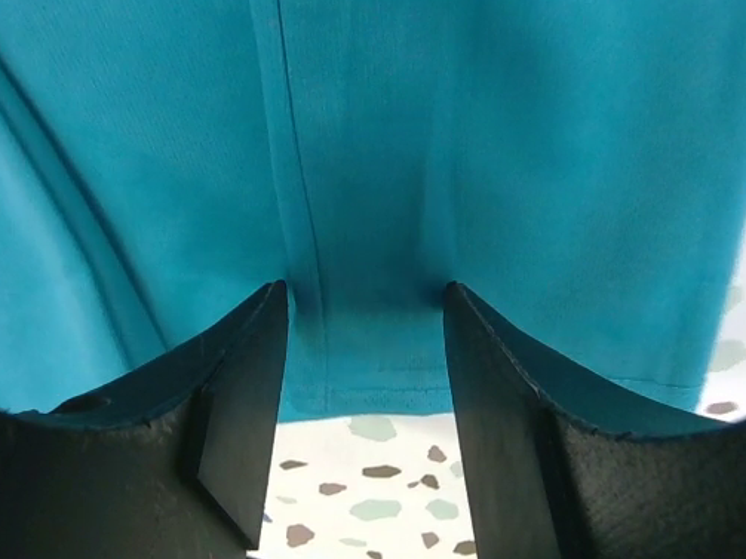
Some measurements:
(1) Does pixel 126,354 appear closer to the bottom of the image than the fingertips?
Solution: Yes
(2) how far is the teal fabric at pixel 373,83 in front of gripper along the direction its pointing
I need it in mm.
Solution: About 17 millimeters
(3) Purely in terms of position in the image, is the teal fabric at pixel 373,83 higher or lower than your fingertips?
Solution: Higher
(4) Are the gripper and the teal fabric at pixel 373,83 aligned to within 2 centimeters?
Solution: No
